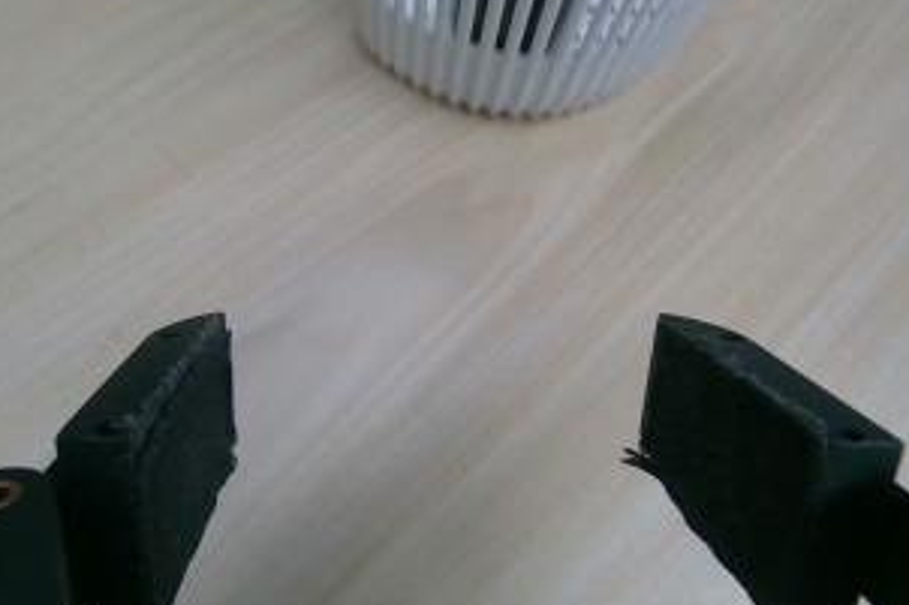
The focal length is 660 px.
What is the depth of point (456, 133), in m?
0.231
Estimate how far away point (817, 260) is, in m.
0.214
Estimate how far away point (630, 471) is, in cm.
18.0
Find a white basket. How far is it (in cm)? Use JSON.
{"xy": [522, 34], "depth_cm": 19.5}
